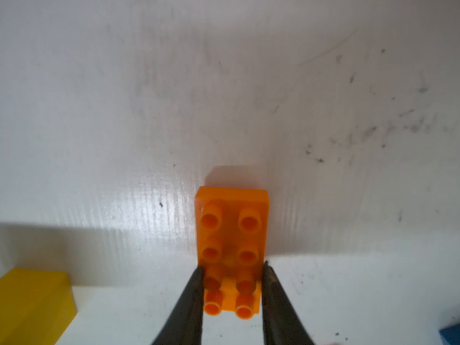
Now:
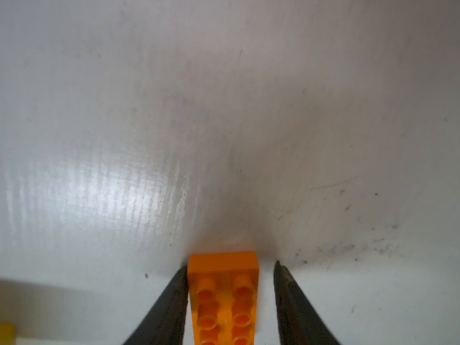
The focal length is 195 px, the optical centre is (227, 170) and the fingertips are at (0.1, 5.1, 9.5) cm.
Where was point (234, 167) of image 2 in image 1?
[212, 60]
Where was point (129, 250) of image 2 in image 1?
[140, 177]
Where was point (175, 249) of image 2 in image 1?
[179, 169]
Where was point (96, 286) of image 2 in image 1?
[122, 223]
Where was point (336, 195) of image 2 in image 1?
[333, 65]
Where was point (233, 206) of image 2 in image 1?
[223, 107]
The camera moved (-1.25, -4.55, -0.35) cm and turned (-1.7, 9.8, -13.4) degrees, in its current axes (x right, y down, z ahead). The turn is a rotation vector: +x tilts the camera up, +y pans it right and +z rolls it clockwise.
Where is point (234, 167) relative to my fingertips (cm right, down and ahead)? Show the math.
In image 1: (212, 60)
Lens distortion: small
Without the rotation = (212, 60) rotated by (1.7, -9.8, 13.4) degrees = (205, 46)
Parallax in y = 46 - 167 = -121 px
Pixels from centre = 46 - 170 = -124 px
Depth = (focal length * move down - pixels from centre * move ahead) / parallax = (195 * (-4.55) - (-124) * (-0.35)) / (-121) = (-887.25 - 43.4) / (-121) = -930.65 / (-121) = 7.7 cm
Right of the camera = (x - centre x) * depth / focal length = (234 - 227) * 7.7 / 195 = 0.3 cm
Down from the camera = (y - centre y) * depth / focal length = (167 - 170) * 7.7 / 195 = -0.1 cm
Offset = (right, down, depth) - fingertips = (0.3, -0.1, 7.7) - (0.1, 5.1, 9.5) = (0.2, -5.2, -1.8) cm
Is that point where the fingertips would close? no
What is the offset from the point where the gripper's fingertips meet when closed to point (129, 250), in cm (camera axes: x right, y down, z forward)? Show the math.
In image 1: (140, 177)
Lens distortion: small
Without the rotation = (140, 177) rotated by (1.7, -9.8, 13.4) degrees = (98, 145)
Parallax in y = 145 - 250 = -105 px
Pixels from centre = 145 - 170 = -25 px
Depth = (focal length * move down - pixels from centre * move ahead) / parallax = (195 * (-4.55) - (-25) * (-0.35)) / (-105) = (-887.25 - 8.75) / (-105) = -896 / (-105) = 8.5 cm
Right of the camera ~ -4.3 cm
Down from the camera ~ 3.3 cm
Offset = (right, down, depth) - fingertips = (-4.3, 3.3, 8.5) - (0.1, 5.1, 9.5) = (-4.4, -1.8, -1.0) cm
Is that point where the fingertips would close? no
